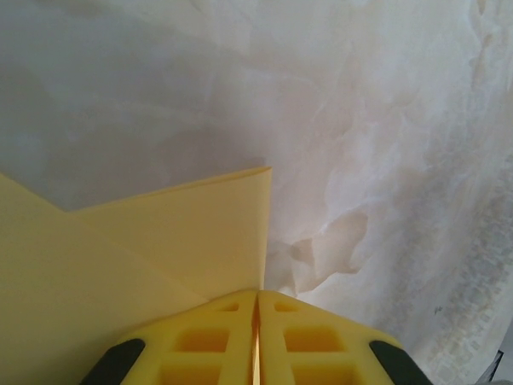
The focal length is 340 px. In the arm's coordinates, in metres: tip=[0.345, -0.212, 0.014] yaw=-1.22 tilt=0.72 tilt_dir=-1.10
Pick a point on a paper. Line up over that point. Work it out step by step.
Paper: pixel (68, 288)
Spot straight below the gripper: (255, 304)
Offset right in the image ≈ -0.043 m
Offset up in the image ≈ 0.028 m
Image right, in the arm's axes = (cos(yaw), sin(yaw)) = (cos(-1.22), sin(-1.22)) = (0.344, -0.939)
Image up, in the arm's axes = (-sin(yaw), cos(yaw)) = (0.939, 0.344)
Move = offset right × image right + offset up × image up = -0.043 × (0.344, -0.939) + 0.028 × (0.939, 0.344) = (0.012, 0.050) m
Goal = tip + move = (0.345, -0.212) + (0.012, 0.050) = (0.357, -0.162) m
Length of the move = √(0.012² + 0.050²) = 0.051 m
Lined up to begin with (within 0.02 m)? 0.051 ≥ 0.02, so no
